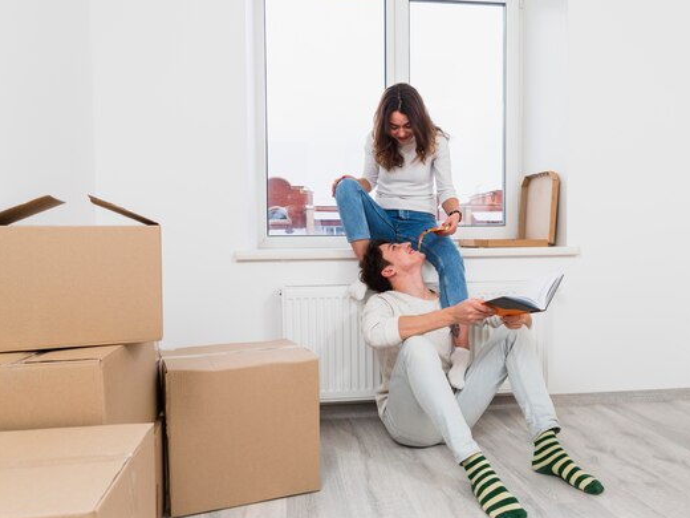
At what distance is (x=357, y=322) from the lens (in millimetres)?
2222

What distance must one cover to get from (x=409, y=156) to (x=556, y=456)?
3.77 feet

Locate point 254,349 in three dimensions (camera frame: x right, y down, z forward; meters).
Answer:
(-0.26, 0.26, 1.70)

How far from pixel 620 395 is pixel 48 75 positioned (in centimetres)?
237

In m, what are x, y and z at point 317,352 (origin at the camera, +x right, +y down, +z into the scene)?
(-0.10, 0.35, 2.20)

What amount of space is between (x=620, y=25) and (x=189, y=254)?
77.1 inches

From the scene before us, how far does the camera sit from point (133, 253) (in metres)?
1.16

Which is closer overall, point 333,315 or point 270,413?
point 270,413

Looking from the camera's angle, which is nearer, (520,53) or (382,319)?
(382,319)

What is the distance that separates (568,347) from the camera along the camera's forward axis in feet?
7.83

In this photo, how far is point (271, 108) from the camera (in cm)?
252

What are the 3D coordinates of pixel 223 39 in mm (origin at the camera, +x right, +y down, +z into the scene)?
(-443, -805, 2200)

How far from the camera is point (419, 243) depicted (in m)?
2.17

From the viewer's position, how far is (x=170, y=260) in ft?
7.15

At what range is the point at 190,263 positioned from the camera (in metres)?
2.19

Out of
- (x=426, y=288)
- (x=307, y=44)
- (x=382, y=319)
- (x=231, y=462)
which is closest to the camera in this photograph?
(x=231, y=462)

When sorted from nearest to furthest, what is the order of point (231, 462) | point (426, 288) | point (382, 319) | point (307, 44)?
point (231, 462)
point (382, 319)
point (426, 288)
point (307, 44)

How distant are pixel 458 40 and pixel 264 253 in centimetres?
132

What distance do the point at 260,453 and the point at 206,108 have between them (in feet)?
4.20

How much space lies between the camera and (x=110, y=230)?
1.15 meters

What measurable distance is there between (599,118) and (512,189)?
0.47 meters

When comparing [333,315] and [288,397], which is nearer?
[288,397]

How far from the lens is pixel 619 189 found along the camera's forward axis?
7.94 feet
